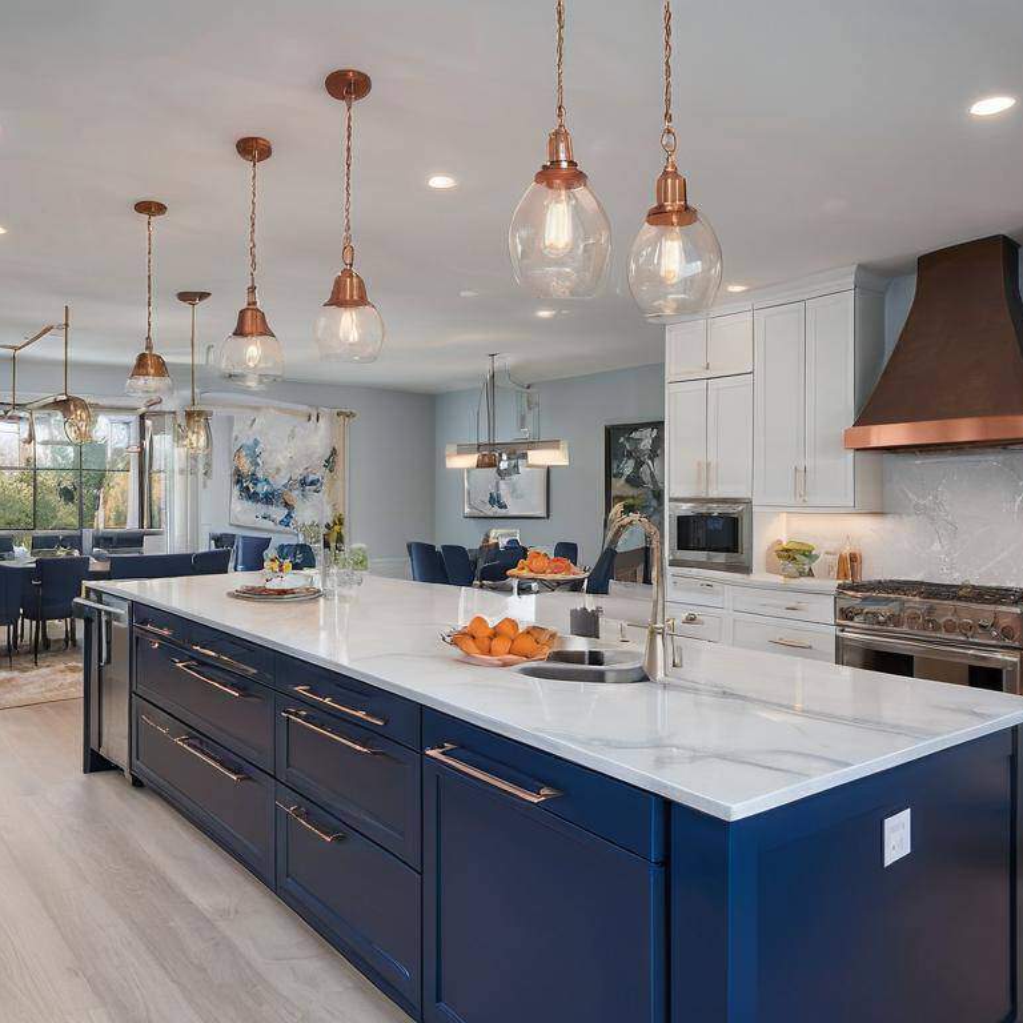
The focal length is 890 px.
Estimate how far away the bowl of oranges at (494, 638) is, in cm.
238.1
